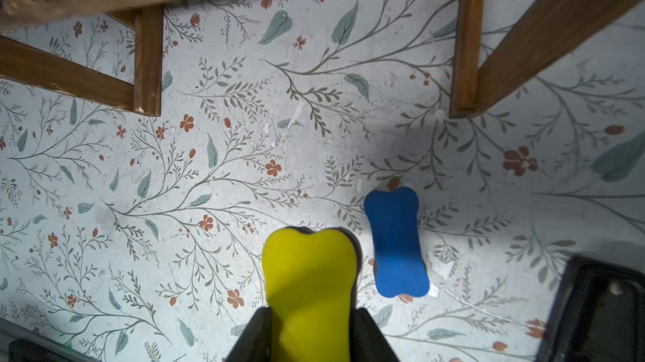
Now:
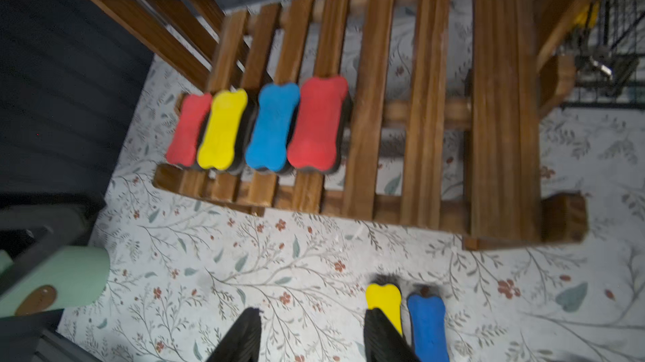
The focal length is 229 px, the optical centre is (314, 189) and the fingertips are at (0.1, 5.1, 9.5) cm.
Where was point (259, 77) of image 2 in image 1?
out of view
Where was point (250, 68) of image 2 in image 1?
out of view
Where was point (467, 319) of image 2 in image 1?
[454, 213]
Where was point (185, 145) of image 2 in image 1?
out of view
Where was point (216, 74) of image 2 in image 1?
out of view
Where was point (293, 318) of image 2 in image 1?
[220, 246]
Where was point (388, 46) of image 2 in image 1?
out of view
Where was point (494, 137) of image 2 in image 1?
out of view
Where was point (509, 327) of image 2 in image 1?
[514, 216]
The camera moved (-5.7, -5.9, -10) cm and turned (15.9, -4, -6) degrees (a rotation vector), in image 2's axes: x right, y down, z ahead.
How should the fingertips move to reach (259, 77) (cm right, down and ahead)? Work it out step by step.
Match in image 1: out of view, so can't triangulate
Depth ≈ 23.1 cm
Right of the camera ≈ -5.5 cm
Down from the camera ≈ -10.6 cm
From the fingertips = (right, down, depth) − fingertips = (-5.5, -10.6, 23.1) − (0.1, 5.1, 9.5) = (-5.6, -15.7, 13.6) cm
Is that point where the fingertips would close? no
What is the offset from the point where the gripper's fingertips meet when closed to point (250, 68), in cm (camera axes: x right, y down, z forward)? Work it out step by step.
Match in image 1: out of view, so can't triangulate
Depth ≈ 23.7 cm
Right of the camera ≈ -6.5 cm
Down from the camera ≈ -11.8 cm
From the fingertips = (right, down, depth) − fingertips = (-6.5, -11.8, 23.7) − (0.1, 5.1, 9.5) = (-6.6, -16.9, 14.2) cm
Is that point where the fingertips would close? no
